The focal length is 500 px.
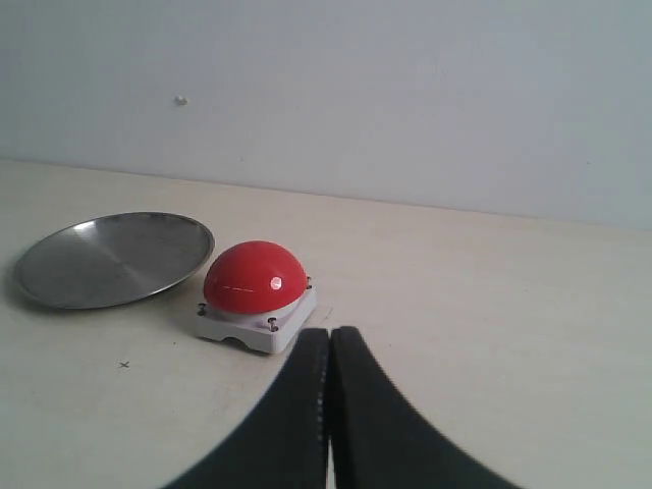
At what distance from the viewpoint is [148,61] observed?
2.461 feet

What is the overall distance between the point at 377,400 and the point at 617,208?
0.663 m

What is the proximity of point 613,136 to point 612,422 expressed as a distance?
0.372 m

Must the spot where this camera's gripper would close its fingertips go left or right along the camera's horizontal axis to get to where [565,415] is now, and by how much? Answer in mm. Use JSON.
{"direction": "right", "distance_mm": 172}

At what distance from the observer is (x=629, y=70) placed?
0.565 meters

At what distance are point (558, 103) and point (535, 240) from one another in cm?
16.6

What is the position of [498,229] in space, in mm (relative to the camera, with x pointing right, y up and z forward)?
(223, -5, 645)

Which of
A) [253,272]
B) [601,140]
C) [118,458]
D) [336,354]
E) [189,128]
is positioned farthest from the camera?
[189,128]

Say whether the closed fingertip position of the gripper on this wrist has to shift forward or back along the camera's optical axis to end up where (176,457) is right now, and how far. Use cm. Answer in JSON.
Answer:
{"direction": "forward", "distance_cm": 21.8}

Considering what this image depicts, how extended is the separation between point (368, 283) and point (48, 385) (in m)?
0.302

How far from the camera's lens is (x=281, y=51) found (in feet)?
2.227

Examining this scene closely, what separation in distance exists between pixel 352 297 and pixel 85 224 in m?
0.363

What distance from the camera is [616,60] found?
56.4cm

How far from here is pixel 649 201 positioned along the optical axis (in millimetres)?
623

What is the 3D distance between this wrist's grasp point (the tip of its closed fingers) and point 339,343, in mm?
17

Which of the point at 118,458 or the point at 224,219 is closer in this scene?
the point at 118,458

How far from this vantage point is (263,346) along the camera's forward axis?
42.2cm

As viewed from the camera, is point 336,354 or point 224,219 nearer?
point 336,354

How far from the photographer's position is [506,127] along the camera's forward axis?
634mm

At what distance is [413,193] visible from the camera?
0.715m

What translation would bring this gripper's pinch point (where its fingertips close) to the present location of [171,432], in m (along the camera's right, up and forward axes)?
(-0.109, -0.112, 0.236)

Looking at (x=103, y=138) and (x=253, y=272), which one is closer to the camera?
(x=253, y=272)

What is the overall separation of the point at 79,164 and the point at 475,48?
0.678 metres

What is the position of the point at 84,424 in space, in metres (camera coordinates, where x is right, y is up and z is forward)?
(-0.173, -0.143, 0.365)

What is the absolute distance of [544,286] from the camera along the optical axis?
522mm

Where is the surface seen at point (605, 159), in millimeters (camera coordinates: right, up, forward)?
(341, 81, 616)

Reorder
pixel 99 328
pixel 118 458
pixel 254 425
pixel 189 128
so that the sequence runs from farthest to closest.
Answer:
pixel 189 128 > pixel 99 328 > pixel 118 458 > pixel 254 425
